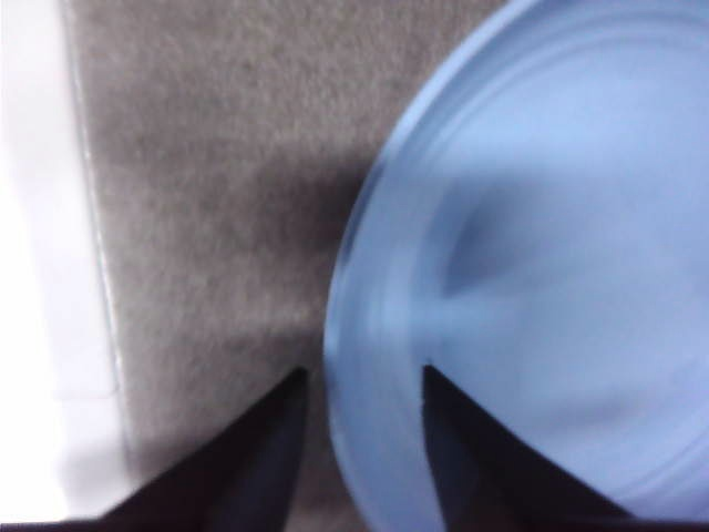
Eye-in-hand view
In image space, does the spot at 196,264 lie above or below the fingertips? above
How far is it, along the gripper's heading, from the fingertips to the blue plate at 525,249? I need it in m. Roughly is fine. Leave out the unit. 0.03
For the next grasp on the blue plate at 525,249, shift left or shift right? right
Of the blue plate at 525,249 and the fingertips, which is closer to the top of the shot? the blue plate at 525,249
